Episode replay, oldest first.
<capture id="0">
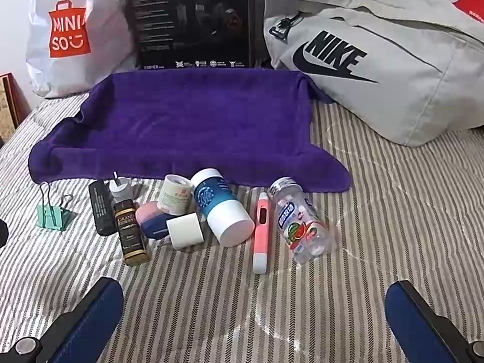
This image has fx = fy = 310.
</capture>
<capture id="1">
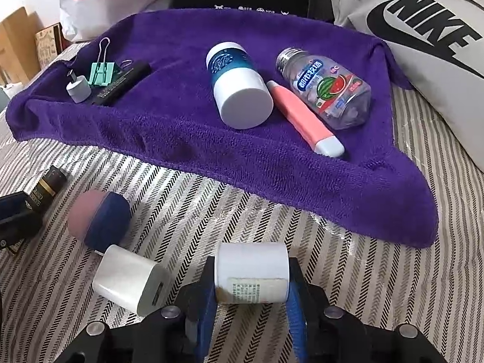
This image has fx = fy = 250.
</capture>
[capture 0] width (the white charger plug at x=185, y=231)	2.9 centimetres
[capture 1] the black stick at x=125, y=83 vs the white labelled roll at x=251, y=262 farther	the black stick
